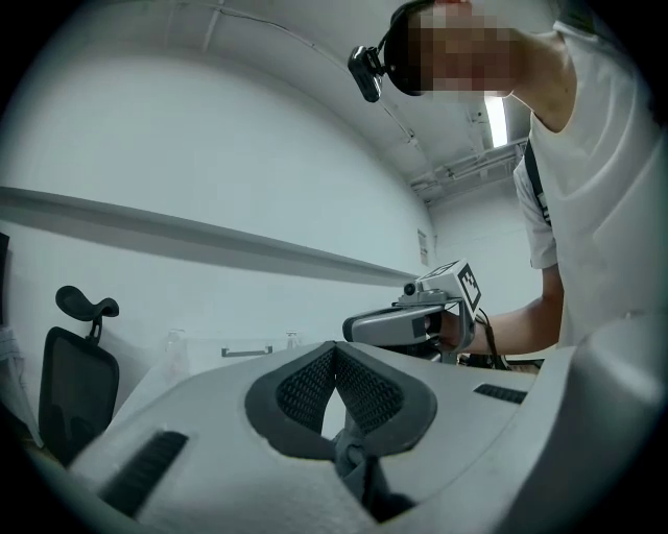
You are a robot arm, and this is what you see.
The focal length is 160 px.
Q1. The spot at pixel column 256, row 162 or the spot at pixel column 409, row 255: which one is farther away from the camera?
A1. The spot at pixel column 409, row 255 lies farther out.

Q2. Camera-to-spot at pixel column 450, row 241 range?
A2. Depth: 2.23 meters.

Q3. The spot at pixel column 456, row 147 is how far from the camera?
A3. Maybe 1.45 meters.

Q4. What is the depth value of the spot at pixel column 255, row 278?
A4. 0.83 meters, roughly.

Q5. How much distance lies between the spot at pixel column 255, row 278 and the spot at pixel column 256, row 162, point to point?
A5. Roughly 0.67 meters.

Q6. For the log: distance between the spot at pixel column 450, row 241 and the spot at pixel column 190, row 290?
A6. 3.13 meters

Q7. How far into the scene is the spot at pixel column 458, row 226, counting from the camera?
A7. 2.13 meters, roughly.

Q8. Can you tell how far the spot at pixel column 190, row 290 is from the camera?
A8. The camera is 0.61 meters from the spot at pixel column 190, row 290.

